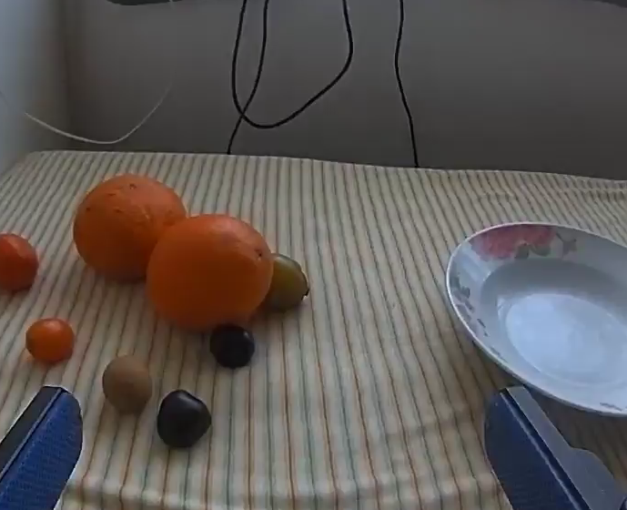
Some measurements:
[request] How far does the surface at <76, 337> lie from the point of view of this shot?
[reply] about 0.299 m
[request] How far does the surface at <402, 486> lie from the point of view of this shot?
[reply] about 0.236 m
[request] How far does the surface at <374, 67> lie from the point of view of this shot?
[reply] about 0.585 m
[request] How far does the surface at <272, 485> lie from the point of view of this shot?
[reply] about 0.232 m
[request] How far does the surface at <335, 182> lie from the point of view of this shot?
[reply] about 0.464 m
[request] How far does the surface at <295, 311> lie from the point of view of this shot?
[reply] about 0.338 m
